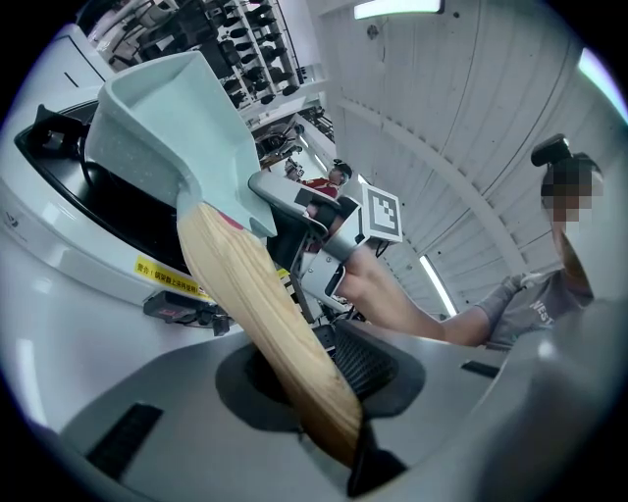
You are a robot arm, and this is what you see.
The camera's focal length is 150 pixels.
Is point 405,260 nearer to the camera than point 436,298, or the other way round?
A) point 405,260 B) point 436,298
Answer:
B)
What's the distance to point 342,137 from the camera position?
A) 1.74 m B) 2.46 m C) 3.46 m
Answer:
C)
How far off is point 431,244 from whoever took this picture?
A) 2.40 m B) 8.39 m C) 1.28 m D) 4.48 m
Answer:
A)
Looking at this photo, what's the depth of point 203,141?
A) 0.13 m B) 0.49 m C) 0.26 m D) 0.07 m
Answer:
A)
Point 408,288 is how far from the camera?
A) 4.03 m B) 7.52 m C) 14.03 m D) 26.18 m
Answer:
A)
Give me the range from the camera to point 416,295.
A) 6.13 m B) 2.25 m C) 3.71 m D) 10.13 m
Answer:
C)
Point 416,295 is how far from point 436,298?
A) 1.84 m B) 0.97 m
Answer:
B)
